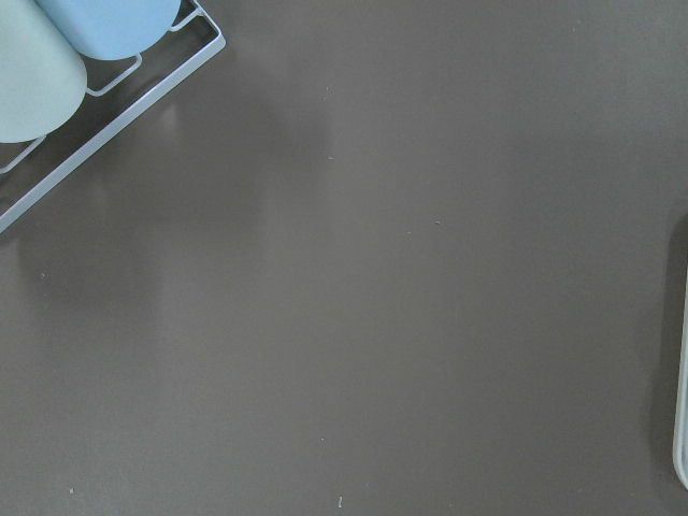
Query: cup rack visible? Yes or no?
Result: yes
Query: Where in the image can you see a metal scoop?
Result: no metal scoop in this image
